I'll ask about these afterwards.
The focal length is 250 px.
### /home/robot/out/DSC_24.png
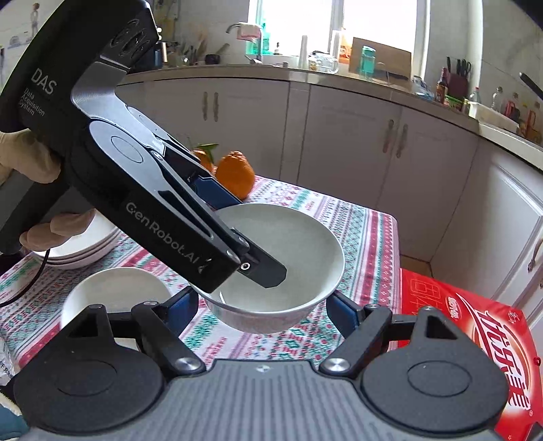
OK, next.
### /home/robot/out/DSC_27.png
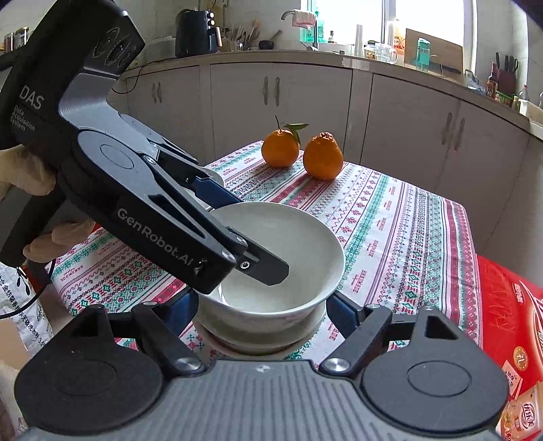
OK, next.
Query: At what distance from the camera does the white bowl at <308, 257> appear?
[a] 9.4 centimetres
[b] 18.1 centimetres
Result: [b]
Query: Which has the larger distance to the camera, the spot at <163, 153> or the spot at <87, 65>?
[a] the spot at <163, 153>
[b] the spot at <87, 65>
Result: [a]
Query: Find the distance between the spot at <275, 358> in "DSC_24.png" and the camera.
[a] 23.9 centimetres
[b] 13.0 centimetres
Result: [a]
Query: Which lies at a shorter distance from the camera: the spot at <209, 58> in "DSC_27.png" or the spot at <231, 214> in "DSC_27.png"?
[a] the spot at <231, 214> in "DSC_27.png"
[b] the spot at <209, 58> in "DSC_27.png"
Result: [a]
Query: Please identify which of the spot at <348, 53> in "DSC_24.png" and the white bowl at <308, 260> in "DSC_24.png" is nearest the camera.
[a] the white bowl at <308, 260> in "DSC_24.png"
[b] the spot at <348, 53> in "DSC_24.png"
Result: [a]
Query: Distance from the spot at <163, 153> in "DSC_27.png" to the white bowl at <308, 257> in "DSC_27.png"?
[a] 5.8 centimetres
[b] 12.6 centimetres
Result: [b]
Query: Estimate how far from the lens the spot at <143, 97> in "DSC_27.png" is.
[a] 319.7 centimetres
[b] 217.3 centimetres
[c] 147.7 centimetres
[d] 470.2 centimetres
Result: [c]
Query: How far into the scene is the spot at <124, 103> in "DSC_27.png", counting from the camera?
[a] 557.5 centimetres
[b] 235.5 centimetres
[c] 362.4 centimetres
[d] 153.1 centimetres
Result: [d]
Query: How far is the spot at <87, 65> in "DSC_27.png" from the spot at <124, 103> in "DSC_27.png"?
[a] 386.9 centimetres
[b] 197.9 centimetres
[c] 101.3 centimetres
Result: [b]
